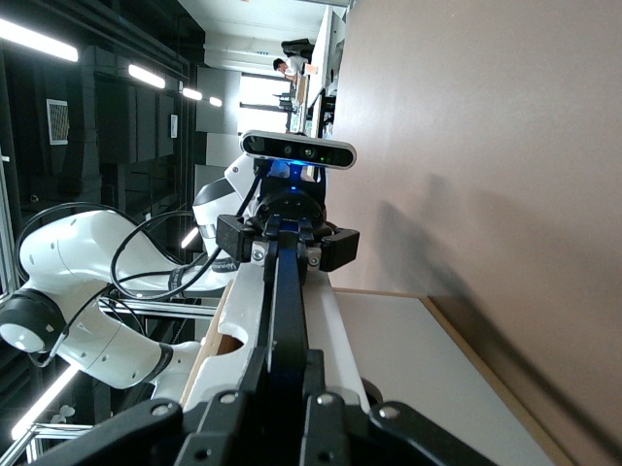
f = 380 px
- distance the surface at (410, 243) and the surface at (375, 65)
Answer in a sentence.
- I'd say 45.2cm.
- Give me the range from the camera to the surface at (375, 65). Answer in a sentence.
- Its depth is about 75.6cm.
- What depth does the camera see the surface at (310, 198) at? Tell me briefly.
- About 34.8cm.
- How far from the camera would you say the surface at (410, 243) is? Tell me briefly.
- Close to 47.3cm.
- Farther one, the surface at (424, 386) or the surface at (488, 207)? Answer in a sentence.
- I think the surface at (488, 207).
